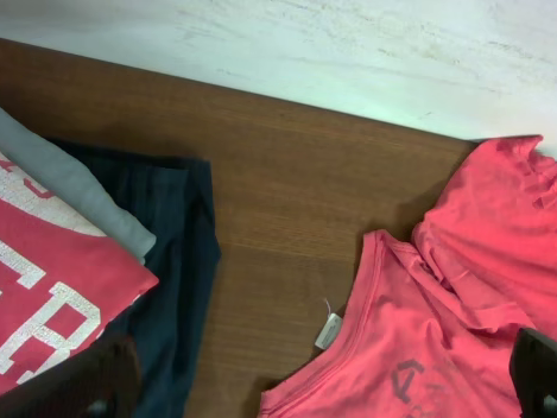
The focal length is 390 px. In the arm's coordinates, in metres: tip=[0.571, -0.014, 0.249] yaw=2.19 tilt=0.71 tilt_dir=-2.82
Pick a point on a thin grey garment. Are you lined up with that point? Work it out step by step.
Thin grey garment: pixel (45, 162)
Spot straight below the gripper: (255, 314)
Error right in the image ~ -0.144 m
Error up in the image ~ 0.096 m
Image right, in the arm's axes = (cos(yaw), sin(yaw)) = (cos(2.19), sin(2.19)) = (-0.580, 0.814)
Image up, in the arm's axes = (-sin(yaw), cos(yaw)) = (-0.814, -0.580)
Move = error right * image right + error up * image up = -0.144 * (-0.580, 0.814) + 0.096 * (-0.814, -0.580) = (0.005, -0.173) m
Target = tip + move = (0.571, -0.014) + (0.005, -0.173) = (0.576, -0.187) m
Length of the move = sqrt(0.005**2 + (-0.173)**2) = 0.173 m
Lined up (within 0.02 m)? 0.173 >= 0.02, so no
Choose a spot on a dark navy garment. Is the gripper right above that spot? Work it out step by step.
Dark navy garment: pixel (158, 188)
Spot straight below the gripper: (255, 314)
Error right in the image ~ -0.079 m
Error up in the image ~ 0.092 m
Image right, in the arm's axes = (cos(yaw), sin(yaw)) = (cos(2.19), sin(2.19)) = (-0.580, 0.814)
Image up, in the arm's axes = (-sin(yaw), cos(yaw)) = (-0.814, -0.580)
Move = error right * image right + error up * image up = -0.079 * (-0.580, 0.814) + 0.092 * (-0.814, -0.580) = (-0.029, -0.118) m
Target = tip + move = (0.571, -0.014) + (-0.029, -0.118) = (0.542, -0.132) m
Length of the move = sqrt((-0.029)**2 + (-0.118)**2) = 0.122 m
Lined up (within 0.02 m)? 0.122 >= 0.02, so no
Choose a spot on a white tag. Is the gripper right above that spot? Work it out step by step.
White tag: pixel (328, 334)
Spot straight below the gripper: (255, 314)
Error right in the image ~ 0.065 m
Error up in the image ~ -0.017 m
Image right, in the arm's axes = (cos(yaw), sin(yaw)) = (cos(2.19), sin(2.19)) = (-0.580, 0.814)
Image up, in the arm's axes = (-sin(yaw), cos(yaw)) = (-0.814, -0.580)
Move = error right * image right + error up * image up = 0.065 * (-0.580, 0.814) + (-0.017) * (-0.814, -0.580) = (-0.024, 0.063) m
Target = tip + move = (0.571, -0.014) + (-0.024, 0.063) = (0.547, 0.049) m
Length of the move = sqrt((-0.024)**2 + 0.063**2) = 0.067 m
Lined up (within 0.02 m)? 0.067 >= 0.02, so no
